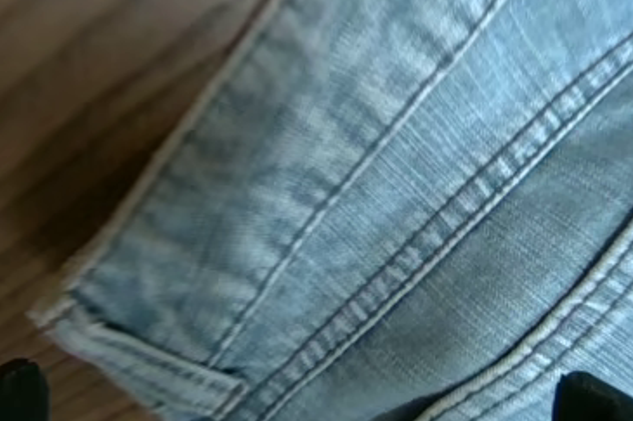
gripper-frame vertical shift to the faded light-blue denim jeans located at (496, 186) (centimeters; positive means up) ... 0.4
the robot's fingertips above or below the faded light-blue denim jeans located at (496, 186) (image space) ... below
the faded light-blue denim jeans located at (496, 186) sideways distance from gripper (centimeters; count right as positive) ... 5.5
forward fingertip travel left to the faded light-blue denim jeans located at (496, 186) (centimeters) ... 7.3
